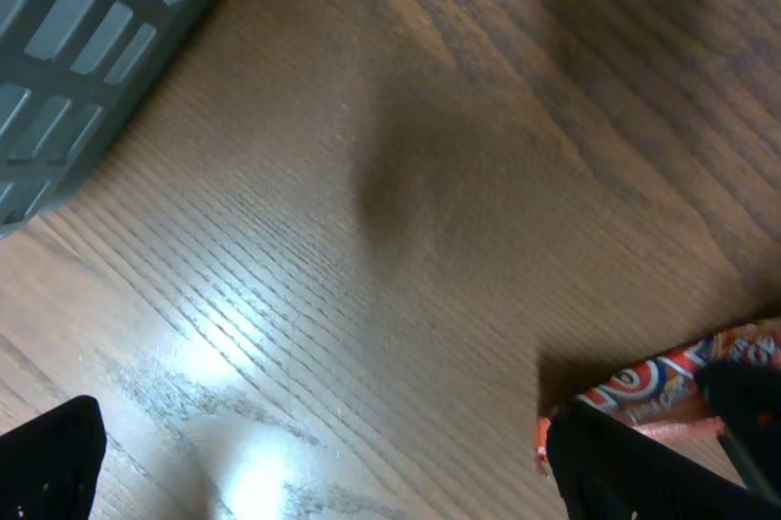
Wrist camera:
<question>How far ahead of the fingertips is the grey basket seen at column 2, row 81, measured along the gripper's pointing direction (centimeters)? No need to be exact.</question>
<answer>6cm</answer>
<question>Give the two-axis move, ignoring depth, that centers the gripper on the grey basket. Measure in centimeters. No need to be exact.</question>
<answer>9cm left; 6cm up</answer>
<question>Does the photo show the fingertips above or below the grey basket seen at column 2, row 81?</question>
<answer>below</answer>
